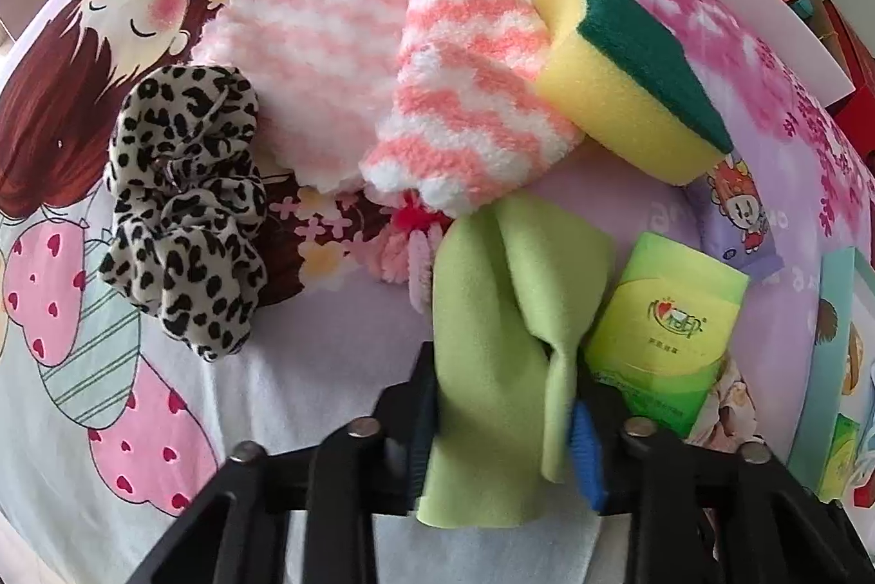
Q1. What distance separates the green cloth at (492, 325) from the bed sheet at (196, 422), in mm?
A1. 105 mm.

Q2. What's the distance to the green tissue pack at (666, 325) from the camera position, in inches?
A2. 4.8 in.

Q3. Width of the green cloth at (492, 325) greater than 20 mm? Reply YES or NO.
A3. YES.

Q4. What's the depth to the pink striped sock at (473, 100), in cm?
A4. 9.8 cm.

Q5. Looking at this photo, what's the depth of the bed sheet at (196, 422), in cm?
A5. 9.4 cm.

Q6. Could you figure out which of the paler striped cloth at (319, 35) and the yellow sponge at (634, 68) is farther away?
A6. The paler striped cloth.

